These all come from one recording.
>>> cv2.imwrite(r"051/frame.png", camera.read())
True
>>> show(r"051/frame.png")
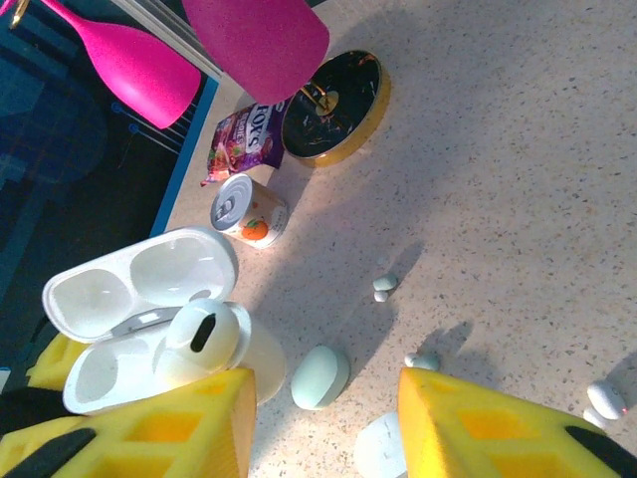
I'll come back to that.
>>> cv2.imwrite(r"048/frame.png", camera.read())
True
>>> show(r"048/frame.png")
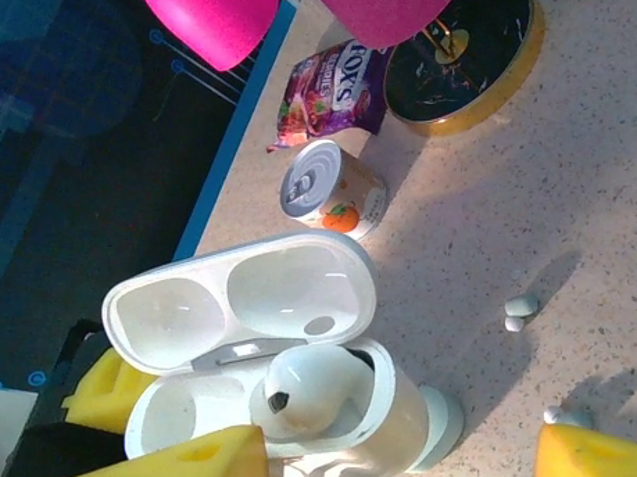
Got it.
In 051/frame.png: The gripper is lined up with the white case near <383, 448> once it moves 1.7 inches to the right and 7.3 inches down.
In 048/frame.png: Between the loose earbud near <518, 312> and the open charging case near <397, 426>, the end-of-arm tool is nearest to the open charging case.
